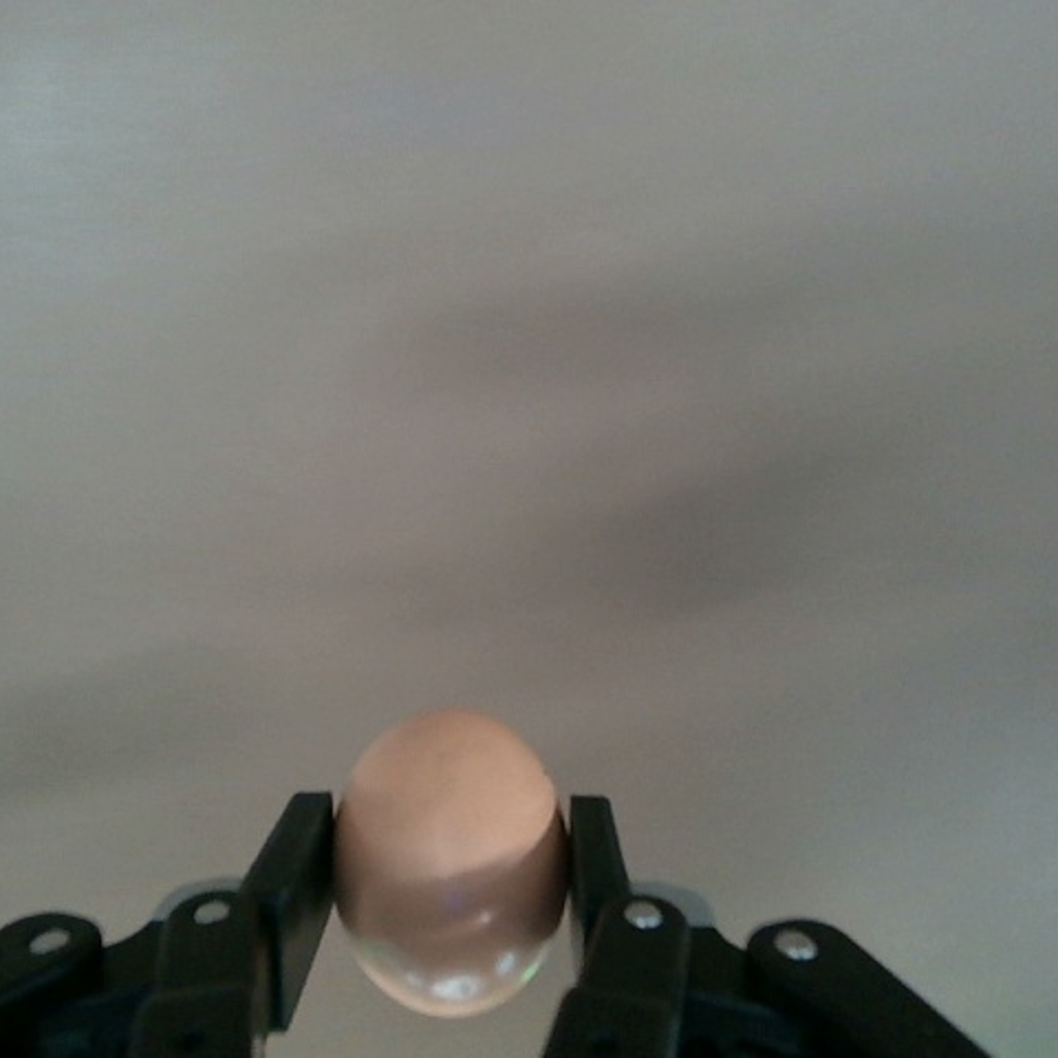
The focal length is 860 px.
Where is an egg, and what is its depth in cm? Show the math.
Position in the image: (448, 832)
Edges: (451, 710), (451, 1015)
Size in pixels = 1015 - 710 = 305 px
Actual size ≈ 5.4 cm
Distance = focal length · actual size / size in pixels = 860 · 5.4 / 305 = 15.2 cm
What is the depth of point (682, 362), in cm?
31.4
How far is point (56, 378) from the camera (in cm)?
28.8
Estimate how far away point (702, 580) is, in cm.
34.6
